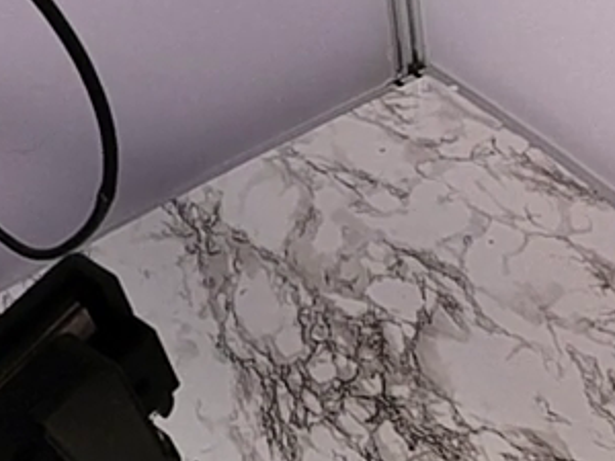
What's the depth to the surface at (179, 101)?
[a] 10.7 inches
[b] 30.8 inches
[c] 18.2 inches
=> [b]
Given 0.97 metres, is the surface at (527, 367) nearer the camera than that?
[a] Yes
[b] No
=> [a]
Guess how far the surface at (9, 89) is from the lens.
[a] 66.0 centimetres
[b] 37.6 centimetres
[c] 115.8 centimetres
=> [a]
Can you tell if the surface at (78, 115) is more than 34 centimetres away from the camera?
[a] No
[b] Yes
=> [b]
